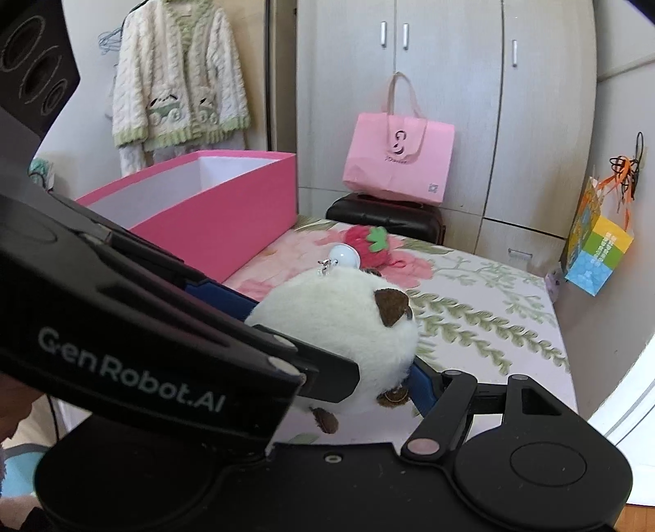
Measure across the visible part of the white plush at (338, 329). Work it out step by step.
Physical size ≈ 6.0 cm
Opposite edges: (303, 273), (379, 394)
Size in the image = √((379 − 303)² + (394 − 273)²) = 143 px
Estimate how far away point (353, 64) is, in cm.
79.7
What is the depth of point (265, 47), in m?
0.653
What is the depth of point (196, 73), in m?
0.824
